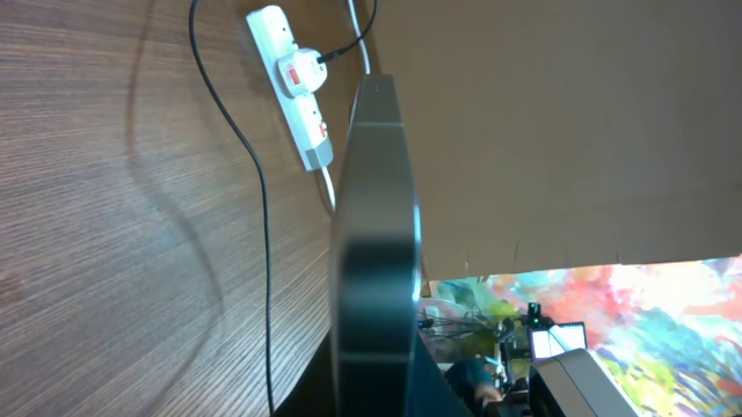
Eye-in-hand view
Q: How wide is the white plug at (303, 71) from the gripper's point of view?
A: roughly 4.8 cm
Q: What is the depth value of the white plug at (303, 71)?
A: It's about 43.5 cm away.
